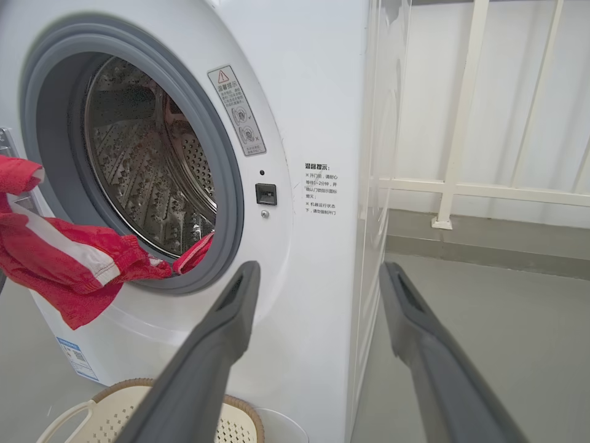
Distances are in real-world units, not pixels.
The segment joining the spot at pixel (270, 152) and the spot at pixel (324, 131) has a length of 64mm.
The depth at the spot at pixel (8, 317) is 871mm.
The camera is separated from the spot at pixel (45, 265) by 257mm.
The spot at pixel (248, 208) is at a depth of 325mm.
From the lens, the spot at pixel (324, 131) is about 247mm away.
